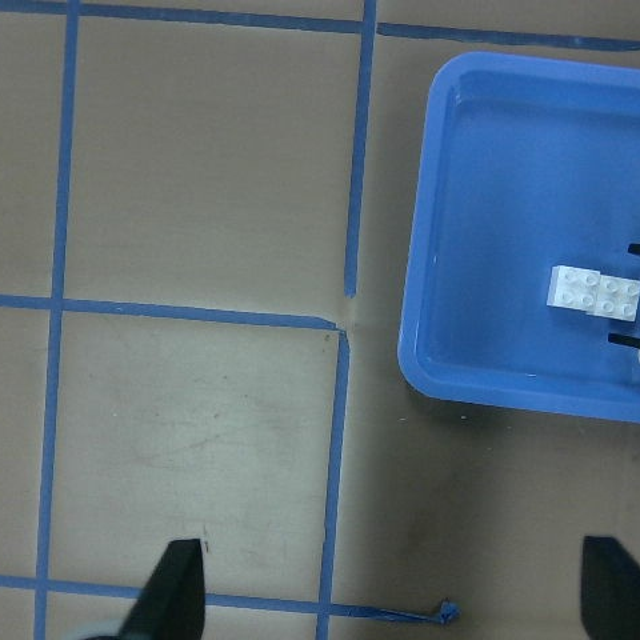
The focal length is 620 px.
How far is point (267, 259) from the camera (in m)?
0.511
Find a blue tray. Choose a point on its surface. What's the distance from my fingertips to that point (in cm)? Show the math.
Where the fingertips would meet: pixel (395, 544), depth: about 16.0 cm
Blue tray: pixel (559, 163), depth: about 49.8 cm
Forward = object depth - fingertip depth = 49.8 - 16.0 = 33.8 cm
Right of the fingertips: about 15.8 cm
Down from the fingertips: about -18.6 cm
Distance = sqrt(forward^2 + right^2 + down^2) = sqrt(33.8^2 + 15.8^2 + (-18.6)^2) = 41.7 cm
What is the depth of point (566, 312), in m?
0.505
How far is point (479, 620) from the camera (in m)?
0.520
